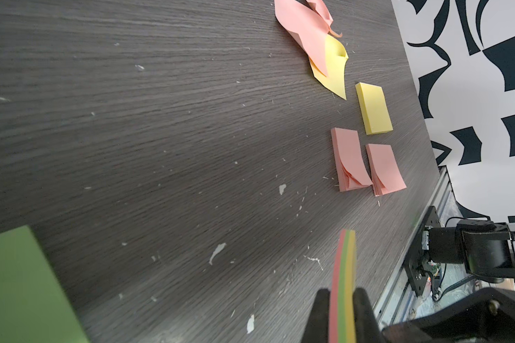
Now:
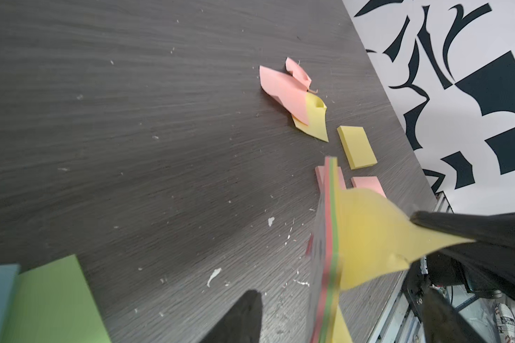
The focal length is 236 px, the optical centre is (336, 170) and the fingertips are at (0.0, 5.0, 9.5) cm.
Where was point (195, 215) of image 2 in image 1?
[194, 177]
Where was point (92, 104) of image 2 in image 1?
[40, 1]
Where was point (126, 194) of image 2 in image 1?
[101, 143]
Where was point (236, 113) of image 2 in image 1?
[245, 49]
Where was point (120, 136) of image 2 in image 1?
[88, 58]
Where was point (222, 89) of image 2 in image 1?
[228, 13]
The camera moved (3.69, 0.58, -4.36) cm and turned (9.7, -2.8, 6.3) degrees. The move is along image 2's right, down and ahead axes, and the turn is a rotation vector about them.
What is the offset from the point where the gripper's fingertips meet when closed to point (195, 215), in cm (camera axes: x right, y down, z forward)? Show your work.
In image 1: (194, 177)
Lens distortion: small, but non-square pixels can throw off triangulation
Depth by eye ≈ 21.1 cm
Right of the camera ≈ -12.7 cm
Down from the camera ≈ 3.8 cm
Offset = (right, down, depth) - fingertips = (-12.7, 3.8, 21.1) - (0.0, 5.0, 9.5) = (-12.7, -1.2, 11.6) cm
Would closing now pinch that exact spot? no
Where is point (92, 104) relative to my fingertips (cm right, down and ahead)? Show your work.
In image 1: (40, 1)
Lens distortion: small
With the camera's turn undone = (40, 1) rotated by (-9.7, 2.8, -6.3) degrees = (78, 90)
Parallax in x = 78 - 92 = -14 px
Pixels from centre = 78 - 336 = -258 px
Depth = (focal length · move right - pixels from centre · move ahead) / parallax = (236 · 3.69 - (-258) · (-4.36)) / (-14) = (870.84 - 1124.88) / (-14) = -254.04 / (-14) = 18.1 cm
Right of the camera ≈ -18.9 cm
Down from the camera ≈ -4.8 cm
Offset = (right, down, depth) - fingertips = (-18.9, -4.8, 18.1) - (0.0, 5.0, 9.5) = (-18.9, -9.8, 8.6) cm
Would closing now pinch that exact spot? no
